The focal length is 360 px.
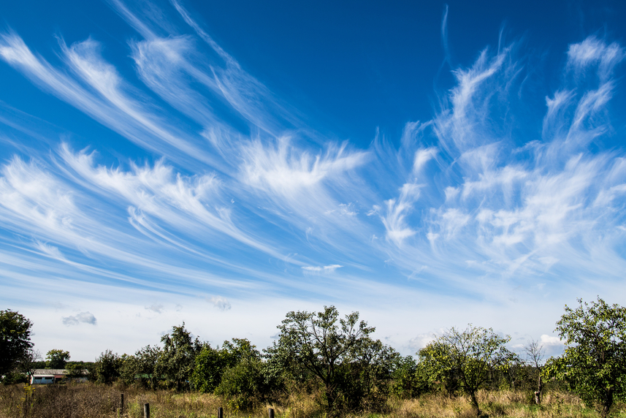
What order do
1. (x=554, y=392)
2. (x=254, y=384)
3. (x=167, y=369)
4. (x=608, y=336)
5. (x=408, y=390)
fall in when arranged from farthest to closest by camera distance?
(x=167, y=369)
(x=408, y=390)
(x=554, y=392)
(x=254, y=384)
(x=608, y=336)

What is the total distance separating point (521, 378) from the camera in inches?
1287

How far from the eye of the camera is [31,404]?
16.2 metres

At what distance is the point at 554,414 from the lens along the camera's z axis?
1820cm

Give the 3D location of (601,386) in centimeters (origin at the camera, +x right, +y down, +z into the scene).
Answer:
(1142, 708, 1454)

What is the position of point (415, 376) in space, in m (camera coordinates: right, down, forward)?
(8.99, 14.87, 31.64)

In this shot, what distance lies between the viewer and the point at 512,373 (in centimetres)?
3525

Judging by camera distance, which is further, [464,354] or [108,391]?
[108,391]

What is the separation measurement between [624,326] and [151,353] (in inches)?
1776

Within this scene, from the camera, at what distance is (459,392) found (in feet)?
89.5

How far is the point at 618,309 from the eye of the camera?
14494 millimetres

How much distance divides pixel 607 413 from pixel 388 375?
11170 mm

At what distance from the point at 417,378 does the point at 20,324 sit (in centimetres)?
4236

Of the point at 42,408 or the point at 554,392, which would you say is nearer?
the point at 42,408

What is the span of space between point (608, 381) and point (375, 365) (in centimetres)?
1129

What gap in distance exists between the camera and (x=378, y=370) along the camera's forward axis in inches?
867

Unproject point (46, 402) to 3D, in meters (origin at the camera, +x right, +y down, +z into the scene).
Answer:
(-12.99, 9.45, 16.80)

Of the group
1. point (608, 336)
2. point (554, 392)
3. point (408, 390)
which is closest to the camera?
point (608, 336)

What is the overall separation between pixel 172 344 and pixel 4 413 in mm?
26666

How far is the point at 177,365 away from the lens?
37649 millimetres

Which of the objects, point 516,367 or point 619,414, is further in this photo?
point 516,367

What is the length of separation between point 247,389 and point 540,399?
19515 mm

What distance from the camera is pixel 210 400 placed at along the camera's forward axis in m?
23.3
